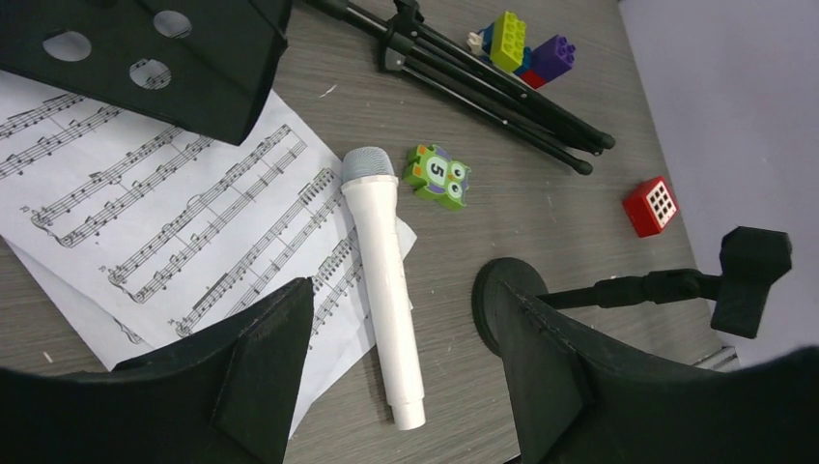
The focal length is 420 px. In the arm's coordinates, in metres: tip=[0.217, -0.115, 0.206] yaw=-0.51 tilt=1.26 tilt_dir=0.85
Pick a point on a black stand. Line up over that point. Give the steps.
Black stand: at (419, 53)
Spot straight below the gripper: (258, 331)
Gap right in the picture ≈ 0.120 m
Gap up in the picture ≈ 0.283 m
Picture right, in the arm's axes = (cos(yaw), sin(yaw)) = (cos(-0.51), sin(-0.51)) = (0.873, -0.488)
Picture up, in the arm's axes = (-sin(yaw), cos(yaw)) = (0.488, 0.873)
Move = gap right · picture right + gap up · picture up = 0.120 · (0.873, -0.488) + 0.283 · (0.488, 0.873) = (0.243, 0.188) m
New position = tip + move = (0.217, -0.115) + (0.243, 0.188) = (0.460, 0.073) m
Length of the move = √(0.243² + 0.188²) = 0.307 m
Lined up to begin with (within 0.02 m)? 0.307 ≥ 0.02, so no
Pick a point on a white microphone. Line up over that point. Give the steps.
White microphone: at (368, 176)
Spot straight below the gripper: (258, 331)
Gap right in the picture ≈ 0.062 m
Gap up in the picture ≈ 0.123 m
Picture right, in the arm's axes = (cos(yaw), sin(yaw)) = (cos(-0.51), sin(-0.51)) = (0.873, -0.488)
Picture up, in the arm's axes = (-sin(yaw), cos(yaw)) = (0.488, 0.873)
Move = gap right · picture right + gap up · picture up = 0.062 · (0.873, -0.488) + 0.123 · (0.488, 0.873) = (0.114, 0.077) m
New position = tip + move = (0.217, -0.115) + (0.114, 0.077) = (0.331, -0.038) m
Length of the move = √(0.114² + 0.077²) = 0.138 m
Lined up to begin with (within 0.02 m)? 0.138 ≥ 0.02, so no
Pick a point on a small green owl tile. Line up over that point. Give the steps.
Small green owl tile: at (436, 174)
Spot straight below the gripper: (258, 331)
Gap right in the picture ≈ 0.150 m
Gap up in the picture ≈ 0.160 m
Picture right, in the arm's axes = (cos(yaw), sin(yaw)) = (cos(-0.51), sin(-0.51)) = (0.873, -0.488)
Picture up, in the arm's axes = (-sin(yaw), cos(yaw)) = (0.488, 0.873)
Move = gap right · picture right + gap up · picture up = 0.150 · (0.873, -0.488) + 0.160 · (0.488, 0.873) = (0.209, 0.066) m
New position = tip + move = (0.217, -0.115) + (0.209, 0.066) = (0.426, -0.049) m
Length of the move = √(0.209² + 0.066²) = 0.219 m
Lined up to begin with (within 0.02 m)? 0.219 ≥ 0.02, so no
